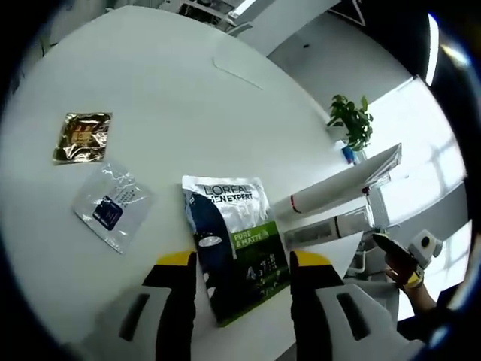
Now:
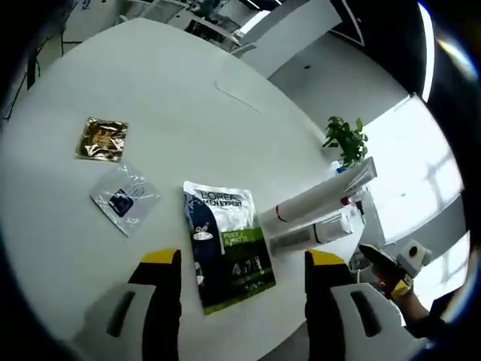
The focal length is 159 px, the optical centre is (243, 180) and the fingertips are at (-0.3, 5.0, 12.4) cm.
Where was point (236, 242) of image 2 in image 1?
[249, 243]
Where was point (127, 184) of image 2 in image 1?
[114, 188]
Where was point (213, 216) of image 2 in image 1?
[221, 214]
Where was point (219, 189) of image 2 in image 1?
[225, 181]
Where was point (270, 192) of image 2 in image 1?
[282, 178]
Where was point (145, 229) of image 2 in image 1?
[141, 240]
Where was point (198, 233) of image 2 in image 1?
[204, 238]
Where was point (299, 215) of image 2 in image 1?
[317, 206]
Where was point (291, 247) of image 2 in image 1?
[310, 242]
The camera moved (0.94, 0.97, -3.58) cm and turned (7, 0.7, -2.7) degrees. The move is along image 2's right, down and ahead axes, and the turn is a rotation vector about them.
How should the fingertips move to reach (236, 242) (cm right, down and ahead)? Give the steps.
Same point in image 1: (249, 243)
Lens distortion: small
Without the rotation = (249, 243) rotated by (-7, -0.7, 2.7) degrees = (244, 267)
Parallax in y = 267 - 242 = 25 px
Pixels from centre = 267 - 180 = 87 px
Depth = (focal length * move down - pixels from centre * move ahead) / parallax = (159 * 0.97 - 87 * (-3.58)) / 25 = (154.23 - (-311.46)) / 25 = 465.69 / 25 = 18.6 cm
Right of the camera: about -0.9 cm
Down from the camera: about 7.7 cm
Offset = (right, down, depth) - fingertips = (-0.9, 7.7, 18.6) - (-0.3, 5.0, 12.4) = (-0.6, 2.7, 6.2) cm
Between the fingers? no
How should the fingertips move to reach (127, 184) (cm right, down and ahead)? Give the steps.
Same point in image 1: (114, 188)
Lens distortion: too large to triangulate
Depth: about 13.9 cm
Right of the camera: about -12.5 cm
Down from the camera: about 0.5 cm
Offset = (right, down, depth) - fingertips = (-12.5, 0.5, 13.9) - (-0.3, 5.0, 12.4) = (-12.2, -4.5, 1.5) cm
Between the fingers? no
